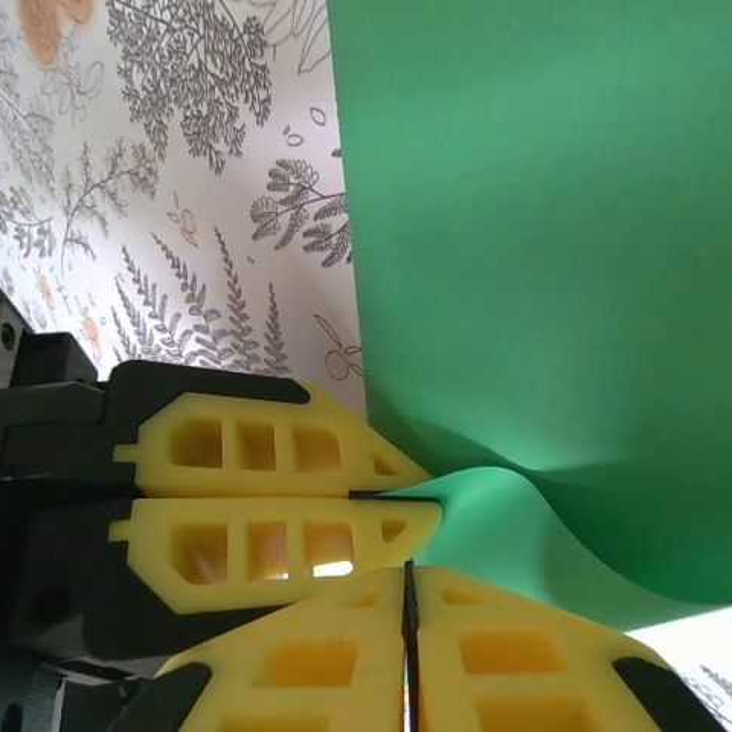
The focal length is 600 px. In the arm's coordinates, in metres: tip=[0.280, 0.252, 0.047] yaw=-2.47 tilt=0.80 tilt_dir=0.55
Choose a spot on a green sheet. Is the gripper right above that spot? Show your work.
Green sheet: pixel (616, 202)
Spot straight below the gripper: (533, 503)
Gap right in the picture ≈ 0.011 m
Gap up in the picture ≈ 0.057 m
Picture right, in the arm's axes = (cos(yaw), sin(yaw)) = (cos(-2.47), sin(-2.47)) = (-0.783, -0.622)
Picture up, in the arm's axes = (-sin(yaw), cos(yaw)) = (0.622, -0.783)
Move = gap right * picture right + gap up * picture up = 0.011 * (-0.783, -0.622) + 0.057 * (0.622, -0.783) = (0.027, -0.051) m
Goal = tip + move = (0.280, 0.252) + (0.027, -0.051) = (0.307, 0.201) m
Length of the move = sqrt(0.027^2 + (-0.051)^2) = 0.058 m
Lined up (within 0.02 m)? 0.058 >= 0.02, so no
